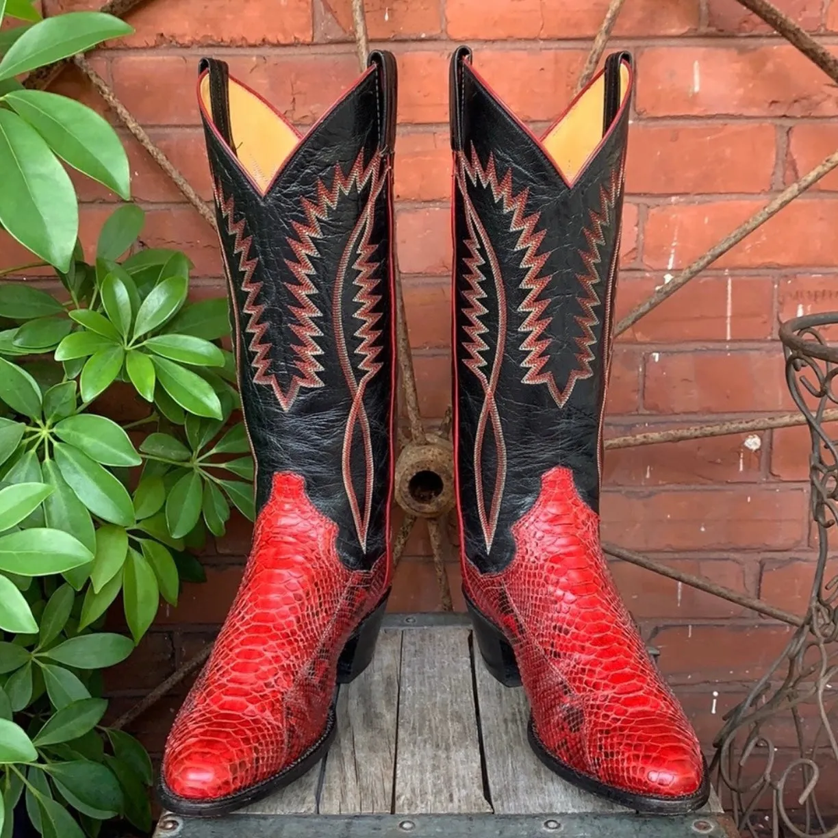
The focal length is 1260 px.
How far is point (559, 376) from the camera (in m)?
0.67
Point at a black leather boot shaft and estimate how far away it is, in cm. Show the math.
Location: (530, 298)
Opposite edges: (501, 567), (614, 55)
Apparent size = sqrt((614 - 501)**2 + (567 - 55)**2) = 524 px
True size ~ 27.6 cm
Depth = focal length * true size / apparent size = 1260 * 27.6 / 524 = 66.4 cm
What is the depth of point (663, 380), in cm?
90.0
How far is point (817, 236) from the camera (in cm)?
86.6
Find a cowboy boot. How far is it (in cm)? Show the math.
Location: (550, 440)
Opposite edges: (463, 47), (598, 792)
Apparent size = sqrt((598 - 463)**2 + (792 - 47)**2) = 757 px
True size ~ 39.6 cm
Depth = focal length * true size / apparent size = 1260 * 39.6 / 757 = 65.9 cm
